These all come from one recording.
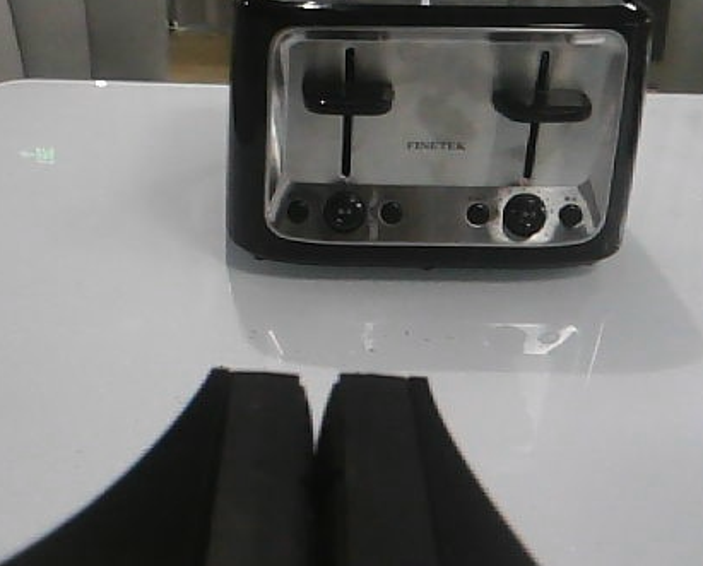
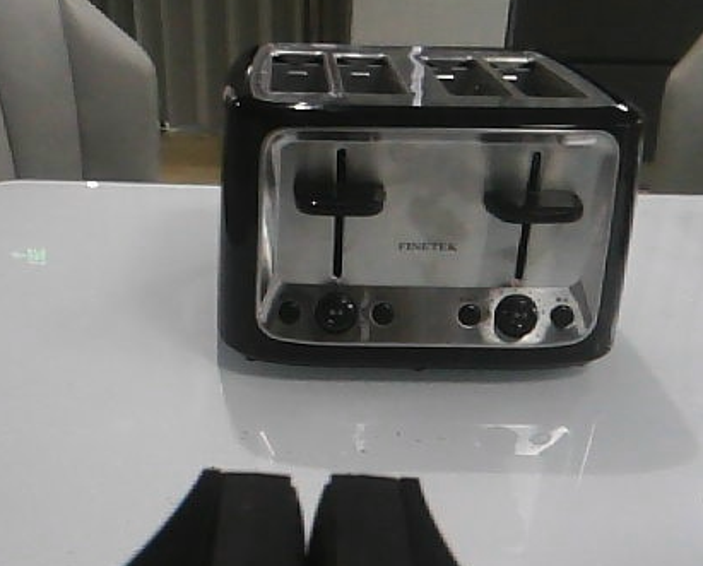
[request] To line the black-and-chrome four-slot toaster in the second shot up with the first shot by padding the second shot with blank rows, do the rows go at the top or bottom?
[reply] bottom
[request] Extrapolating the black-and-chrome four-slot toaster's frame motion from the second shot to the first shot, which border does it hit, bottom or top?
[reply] top
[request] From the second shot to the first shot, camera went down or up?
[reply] down
